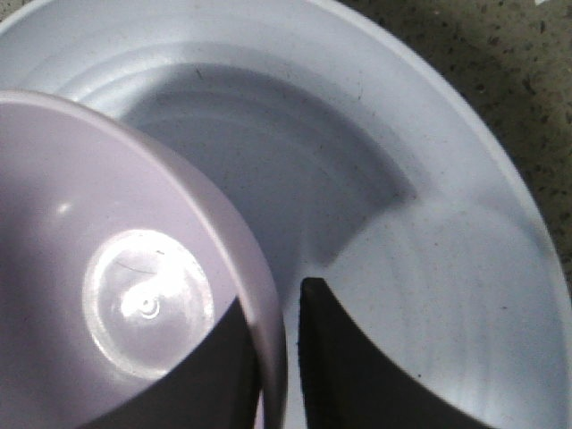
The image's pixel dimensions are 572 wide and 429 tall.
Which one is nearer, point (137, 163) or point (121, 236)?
point (137, 163)

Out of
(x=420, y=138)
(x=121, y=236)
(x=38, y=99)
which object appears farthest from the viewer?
(x=121, y=236)

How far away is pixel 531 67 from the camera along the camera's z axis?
0.397 ft

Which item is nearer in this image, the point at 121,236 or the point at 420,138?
the point at 420,138

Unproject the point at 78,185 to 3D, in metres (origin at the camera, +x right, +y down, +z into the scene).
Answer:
(-0.068, -0.005, 0.140)

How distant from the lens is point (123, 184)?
136 millimetres

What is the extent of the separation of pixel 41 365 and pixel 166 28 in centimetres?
12.0

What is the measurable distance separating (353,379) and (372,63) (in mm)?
80

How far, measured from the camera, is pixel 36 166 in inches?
5.19

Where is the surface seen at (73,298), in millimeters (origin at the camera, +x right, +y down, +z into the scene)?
(-77, 34, 157)

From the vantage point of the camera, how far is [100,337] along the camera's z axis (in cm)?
15.9

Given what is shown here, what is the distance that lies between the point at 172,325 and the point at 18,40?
0.115 m

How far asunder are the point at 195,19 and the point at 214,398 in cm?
11.0

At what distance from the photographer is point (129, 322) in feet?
0.508

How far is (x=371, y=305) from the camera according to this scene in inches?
5.15

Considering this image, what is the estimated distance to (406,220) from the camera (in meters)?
0.125

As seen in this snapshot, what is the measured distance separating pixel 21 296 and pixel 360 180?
0.120 metres

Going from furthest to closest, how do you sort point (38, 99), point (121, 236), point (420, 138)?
point (121, 236) > point (420, 138) > point (38, 99)

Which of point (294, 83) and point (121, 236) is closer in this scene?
point (294, 83)

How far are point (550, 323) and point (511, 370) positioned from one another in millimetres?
17

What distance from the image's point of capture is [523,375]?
11.2 cm

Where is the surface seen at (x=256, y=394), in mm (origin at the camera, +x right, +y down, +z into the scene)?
(-7, 39, 89)

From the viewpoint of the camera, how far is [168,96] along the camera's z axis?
0.144 m
